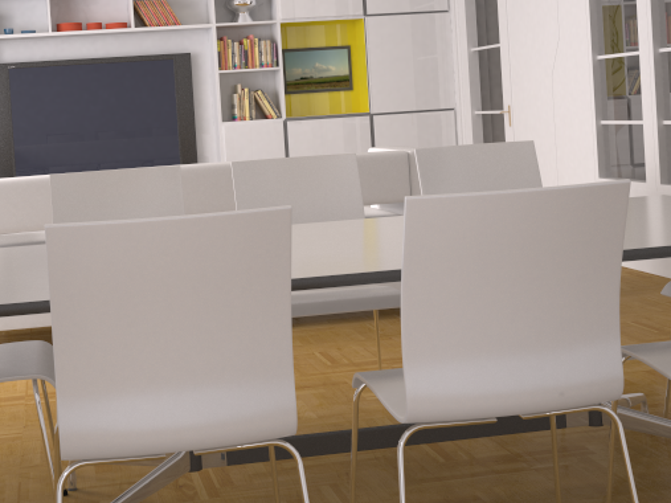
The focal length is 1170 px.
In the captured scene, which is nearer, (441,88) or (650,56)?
(650,56)

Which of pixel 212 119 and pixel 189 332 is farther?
pixel 212 119

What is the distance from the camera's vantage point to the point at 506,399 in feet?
8.09

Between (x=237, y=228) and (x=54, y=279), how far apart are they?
36cm

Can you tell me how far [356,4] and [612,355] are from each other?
7545 mm

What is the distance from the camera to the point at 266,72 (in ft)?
32.5

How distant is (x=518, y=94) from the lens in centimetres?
873

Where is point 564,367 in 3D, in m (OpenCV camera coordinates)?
(0.47, 0.23, 2.50)

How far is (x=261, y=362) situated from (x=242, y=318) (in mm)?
102

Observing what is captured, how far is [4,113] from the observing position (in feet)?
30.6

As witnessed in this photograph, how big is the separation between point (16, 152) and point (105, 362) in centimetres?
752

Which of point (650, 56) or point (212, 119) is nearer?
point (650, 56)

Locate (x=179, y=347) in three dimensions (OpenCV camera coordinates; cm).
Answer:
(-30, 19, 229)

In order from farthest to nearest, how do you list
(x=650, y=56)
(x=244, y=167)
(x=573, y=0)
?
(x=573, y=0) > (x=650, y=56) > (x=244, y=167)

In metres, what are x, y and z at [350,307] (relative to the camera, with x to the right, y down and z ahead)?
(0.05, 0.18, 3.91)

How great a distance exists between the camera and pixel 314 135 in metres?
9.76

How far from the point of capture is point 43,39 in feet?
30.9

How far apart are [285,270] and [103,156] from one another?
753cm

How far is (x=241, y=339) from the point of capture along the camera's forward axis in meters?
2.33

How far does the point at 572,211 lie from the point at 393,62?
762cm

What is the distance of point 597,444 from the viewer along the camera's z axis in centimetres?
383

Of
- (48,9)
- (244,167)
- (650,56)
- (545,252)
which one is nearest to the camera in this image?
(545,252)

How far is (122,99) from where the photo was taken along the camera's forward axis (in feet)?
31.4
